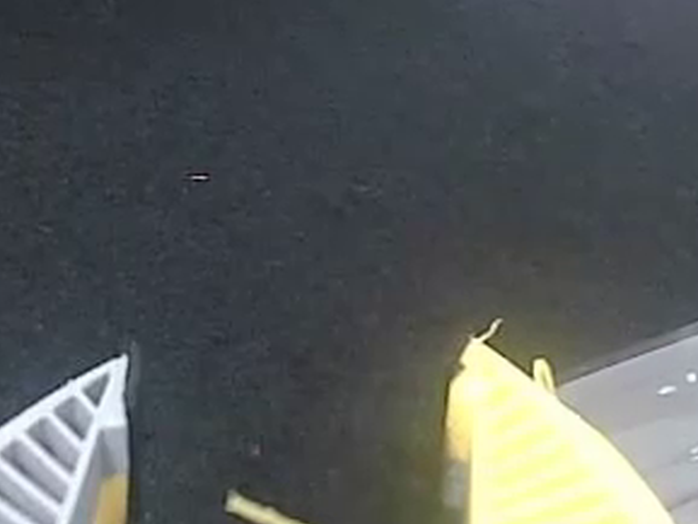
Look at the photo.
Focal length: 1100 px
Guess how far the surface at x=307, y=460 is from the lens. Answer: roughly 8.8 in
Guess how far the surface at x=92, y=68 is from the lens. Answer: roughly 11.1 in
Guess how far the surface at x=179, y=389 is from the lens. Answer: roughly 8.9 in
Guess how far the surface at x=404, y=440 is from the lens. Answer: roughly 9.2 in
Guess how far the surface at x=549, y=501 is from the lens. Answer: roughly 4.3 in
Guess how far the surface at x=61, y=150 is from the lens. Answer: roughly 10.2 in
